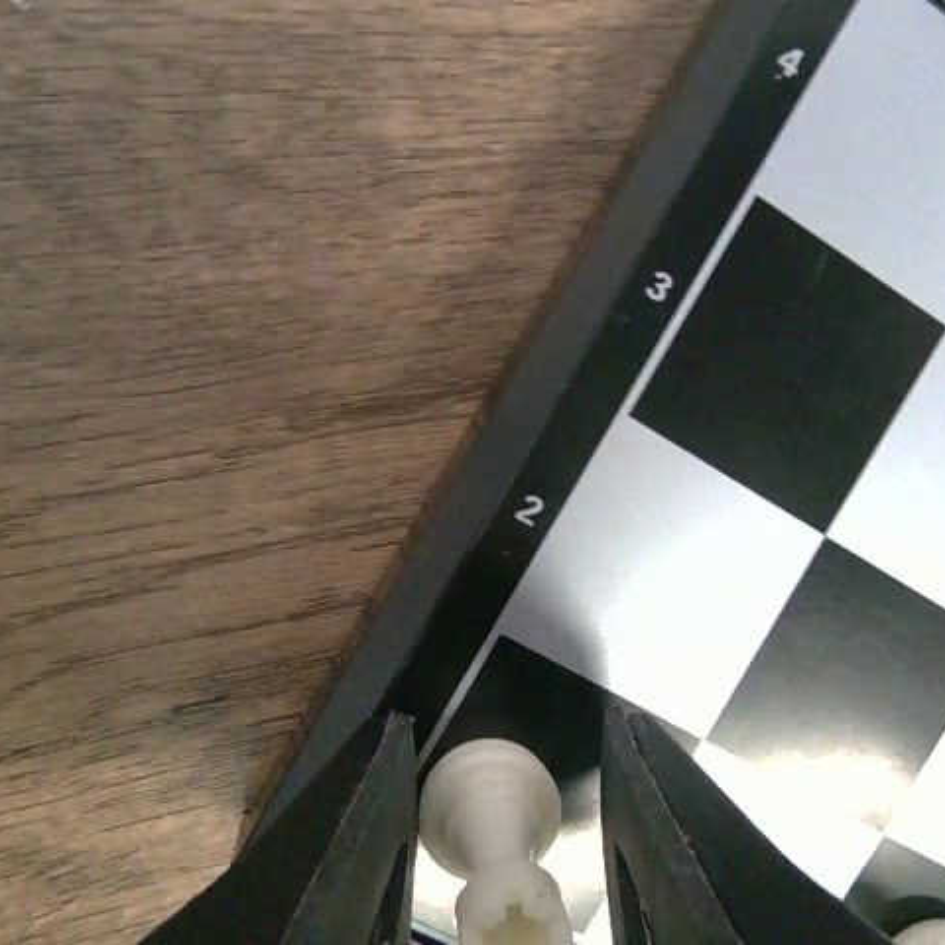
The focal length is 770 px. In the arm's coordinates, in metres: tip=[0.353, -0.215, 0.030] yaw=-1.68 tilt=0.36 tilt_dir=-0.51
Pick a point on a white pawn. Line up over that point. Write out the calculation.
White pawn: at (491, 812)
Where the gripper would land: (510, 760)
Error right in the picture: about -0.003 m
Error up in the picture: about -0.004 m
Picture right, in the arm's axes = (cos(yaw), sin(yaw)) = (cos(-1.68), sin(-1.68)) = (-0.109, -0.994)
Picture up, in the arm's axes = (-sin(yaw), cos(yaw)) = (0.994, -0.109)
Move = error right * picture right + error up * picture up = -0.003 * (-0.109, -0.994) + (-0.004) * (0.994, -0.109) = (-0.004, 0.003) m
Target = tip + move = (0.353, -0.215) + (-0.004, 0.003) = (0.349, -0.212) m
Length of the move = sqrt((-0.004)^2 + 0.003^2) = 0.005 m
Lined up to begin with (within 0.02 m)? 0.005 < 0.02, so yes
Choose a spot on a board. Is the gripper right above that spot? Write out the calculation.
Board: at (810, 516)
Where the gripper would land: (510, 760)
Error right in the picture: about 0.041 m
Error up in the picture: about 0.029 m
Picture right, in the arm's axes = (cos(yaw), sin(yaw)) = (cos(-1.68), sin(-1.68)) = (-0.109, -0.994)
Picture up, in the arm's axes = (-sin(yaw), cos(yaw)) = (0.994, -0.109)
Move = error right * picture right + error up * picture up = 0.041 * (-0.109, -0.994) + 0.029 * (0.994, -0.109) = (0.024, -0.044) m
Target = tip + move = (0.353, -0.215) + (0.024, -0.044) = (0.377, -0.259) m
Length of the move = sqrt(0.024^2 + (-0.044)^2) = 0.050 m
Lined up (within 0.02 m)? 0.050 >= 0.02, so no
